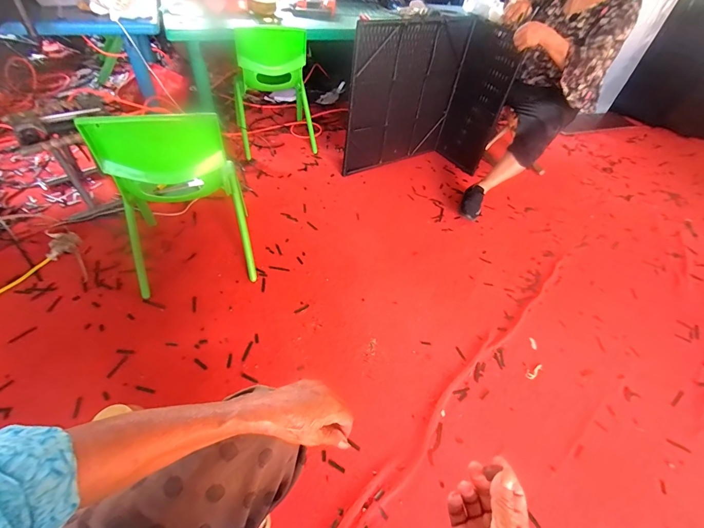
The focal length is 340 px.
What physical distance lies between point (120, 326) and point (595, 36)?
1887mm

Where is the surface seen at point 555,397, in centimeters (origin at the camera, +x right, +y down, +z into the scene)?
(56.9, 37.3, 94.8)

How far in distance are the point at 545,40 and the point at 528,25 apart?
85 millimetres

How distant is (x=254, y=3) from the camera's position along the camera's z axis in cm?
158.1

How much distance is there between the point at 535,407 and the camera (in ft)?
3.003

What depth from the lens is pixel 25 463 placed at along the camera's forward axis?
250 millimetres

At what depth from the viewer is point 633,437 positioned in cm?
89.3

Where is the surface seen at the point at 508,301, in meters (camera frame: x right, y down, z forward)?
(0.543, 0.129, 1.178)

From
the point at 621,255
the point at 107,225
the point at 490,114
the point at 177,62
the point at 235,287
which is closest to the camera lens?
the point at 235,287

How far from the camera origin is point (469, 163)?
173.2 cm

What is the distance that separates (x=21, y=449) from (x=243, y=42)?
4.967 feet

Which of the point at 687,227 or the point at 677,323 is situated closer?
the point at 677,323

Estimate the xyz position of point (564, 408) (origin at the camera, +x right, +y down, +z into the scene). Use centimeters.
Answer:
(58.0, 39.6, 93.0)

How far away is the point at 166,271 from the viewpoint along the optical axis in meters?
1.126

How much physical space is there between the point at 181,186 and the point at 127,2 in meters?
0.893

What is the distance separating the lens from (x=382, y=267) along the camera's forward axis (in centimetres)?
124.9

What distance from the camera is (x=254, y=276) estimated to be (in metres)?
1.126

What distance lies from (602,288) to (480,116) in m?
0.920

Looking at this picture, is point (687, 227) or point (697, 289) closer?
point (697, 289)

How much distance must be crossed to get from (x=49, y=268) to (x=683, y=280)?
2265 millimetres

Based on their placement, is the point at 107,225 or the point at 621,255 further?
the point at 621,255

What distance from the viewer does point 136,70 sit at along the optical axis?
1.551 metres

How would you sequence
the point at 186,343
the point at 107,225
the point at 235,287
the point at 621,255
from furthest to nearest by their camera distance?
1. the point at 621,255
2. the point at 107,225
3. the point at 235,287
4. the point at 186,343
